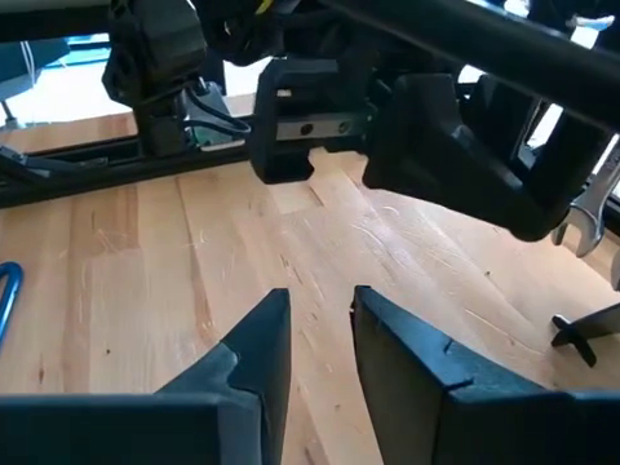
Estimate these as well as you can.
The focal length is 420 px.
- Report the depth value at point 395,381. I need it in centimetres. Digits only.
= 7.6
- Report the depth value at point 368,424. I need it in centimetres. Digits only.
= 25.3
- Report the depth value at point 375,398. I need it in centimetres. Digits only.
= 8.8
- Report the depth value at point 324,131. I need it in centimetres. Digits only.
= 19.2
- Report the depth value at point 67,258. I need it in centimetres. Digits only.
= 35.6
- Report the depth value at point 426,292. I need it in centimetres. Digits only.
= 33.3
